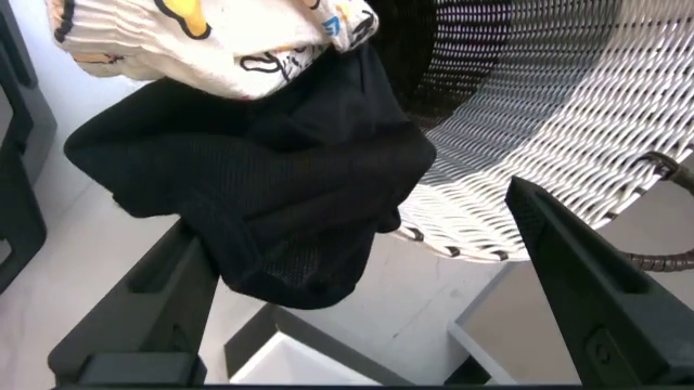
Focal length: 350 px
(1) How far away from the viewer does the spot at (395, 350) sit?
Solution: Roughly 102.2 cm from the viewpoint.
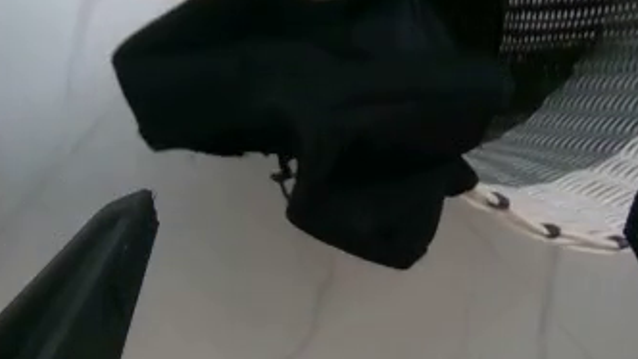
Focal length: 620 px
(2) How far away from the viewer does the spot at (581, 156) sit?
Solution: Roughly 50.8 cm from the viewpoint.
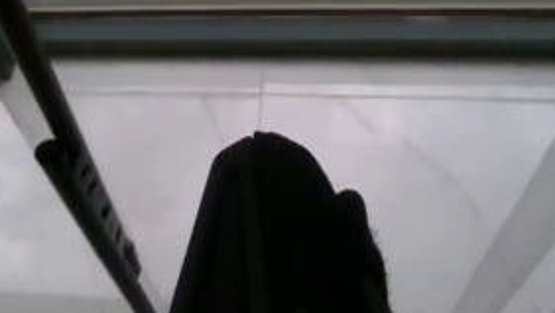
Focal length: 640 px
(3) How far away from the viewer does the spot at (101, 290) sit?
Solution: Roughly 116.3 cm from the viewpoint.
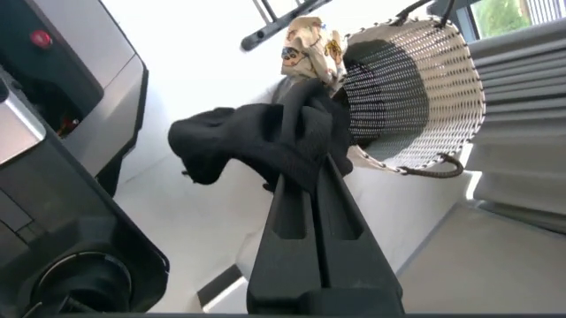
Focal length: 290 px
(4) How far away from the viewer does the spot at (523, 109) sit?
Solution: Roughly 99.7 cm from the viewpoint.
